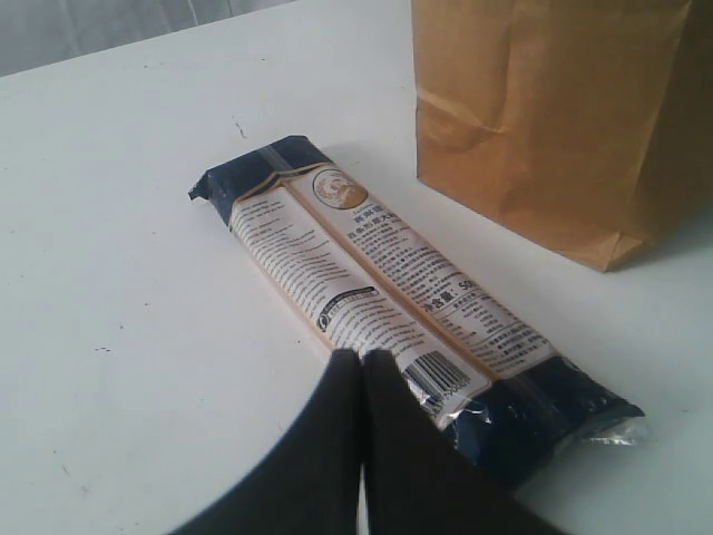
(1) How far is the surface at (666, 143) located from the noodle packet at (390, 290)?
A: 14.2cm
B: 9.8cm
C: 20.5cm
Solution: A
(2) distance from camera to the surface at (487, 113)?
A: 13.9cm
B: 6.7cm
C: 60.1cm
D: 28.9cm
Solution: D
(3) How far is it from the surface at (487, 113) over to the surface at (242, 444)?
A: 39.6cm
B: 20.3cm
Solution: B
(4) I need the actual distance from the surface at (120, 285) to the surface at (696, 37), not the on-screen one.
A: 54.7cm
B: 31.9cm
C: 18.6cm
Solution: B
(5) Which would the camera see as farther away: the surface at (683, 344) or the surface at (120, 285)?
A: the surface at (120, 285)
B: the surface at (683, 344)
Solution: A
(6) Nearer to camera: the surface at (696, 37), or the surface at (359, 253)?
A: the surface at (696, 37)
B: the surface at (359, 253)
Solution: A
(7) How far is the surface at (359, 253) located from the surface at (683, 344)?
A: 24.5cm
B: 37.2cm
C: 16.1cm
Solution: C
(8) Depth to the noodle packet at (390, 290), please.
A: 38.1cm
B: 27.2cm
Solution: B
